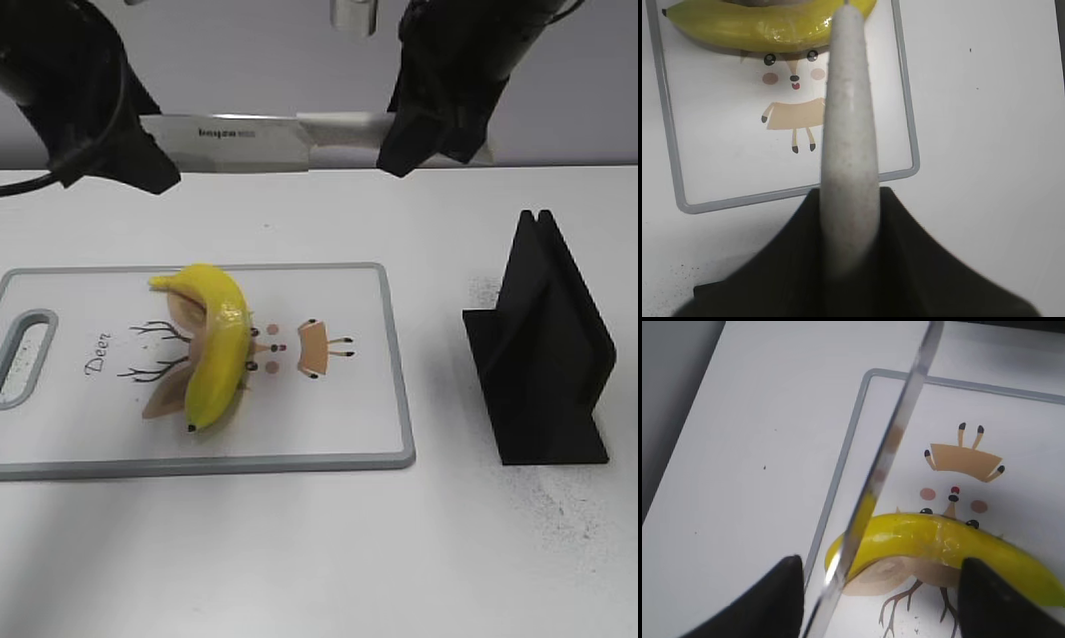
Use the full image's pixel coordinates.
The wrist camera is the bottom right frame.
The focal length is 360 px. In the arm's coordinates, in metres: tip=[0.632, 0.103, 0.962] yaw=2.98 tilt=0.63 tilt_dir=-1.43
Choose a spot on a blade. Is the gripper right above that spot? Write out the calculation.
Blade: pixel (888, 455)
Where the gripper would land: (924, 581)
Offset right in the image: about -0.028 m
Offset up in the image: about 0.104 m
Image right, in the arm's axes = (cos(yaw), sin(yaw)) = (cos(2.98), sin(2.98)) = (-0.987, 0.161)
Image up, in the arm's axes = (-sin(yaw), cos(yaw)) = (-0.161, -0.987)
Move = offset right * image right + offset up * image up = -0.028 * (-0.987, 0.161) + 0.104 * (-0.161, -0.987) = (0.011, -0.107) m
New position = tip + move = (0.632, 0.103) + (0.011, -0.107) = (0.643, -0.004) m
Distance to move = sqrt(0.011^2 + (-0.107)^2) = 0.108 m
Lined up (within 0.02 m)? 0.108 >= 0.02, so no
